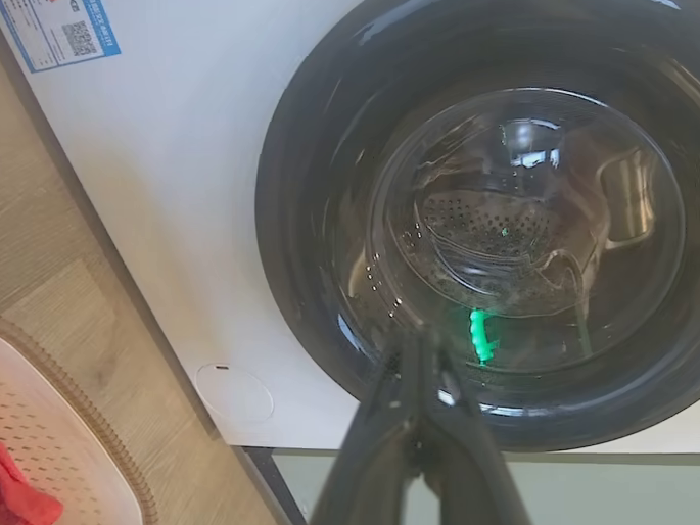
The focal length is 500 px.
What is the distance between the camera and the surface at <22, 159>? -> Its depth is about 0.547 m.
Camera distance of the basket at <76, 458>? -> The camera is 0.441 m from the basket at <76, 458>.
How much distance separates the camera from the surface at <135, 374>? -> Looks like 0.655 m.
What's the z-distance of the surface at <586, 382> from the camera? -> Maybe 0.488 m.
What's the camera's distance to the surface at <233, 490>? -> Depth: 0.819 m.
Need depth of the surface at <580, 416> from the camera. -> About 0.497 m.
